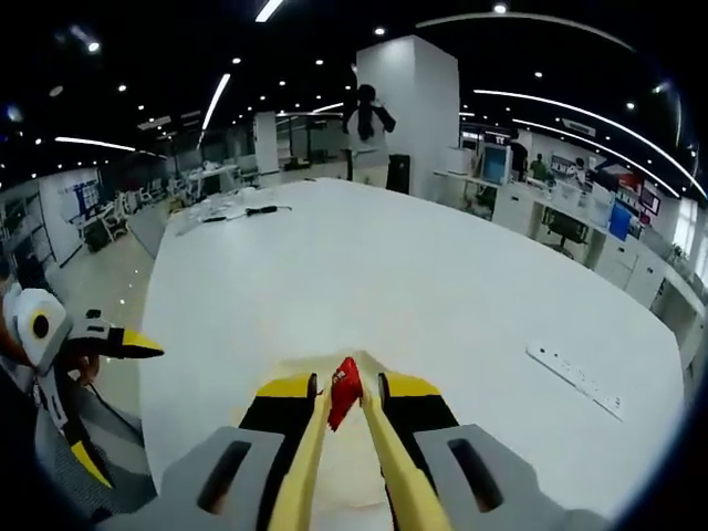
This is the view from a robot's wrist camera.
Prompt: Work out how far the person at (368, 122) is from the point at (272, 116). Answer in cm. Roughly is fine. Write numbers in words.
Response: four hundred fifty-five centimetres

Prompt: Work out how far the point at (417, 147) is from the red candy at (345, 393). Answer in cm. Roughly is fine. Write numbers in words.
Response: two hundred seventy-eight centimetres

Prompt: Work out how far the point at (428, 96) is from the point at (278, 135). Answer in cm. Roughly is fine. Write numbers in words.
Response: four hundred thirty-nine centimetres

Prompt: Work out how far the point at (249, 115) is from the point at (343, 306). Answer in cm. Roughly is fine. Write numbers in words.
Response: six hundred fifty-one centimetres

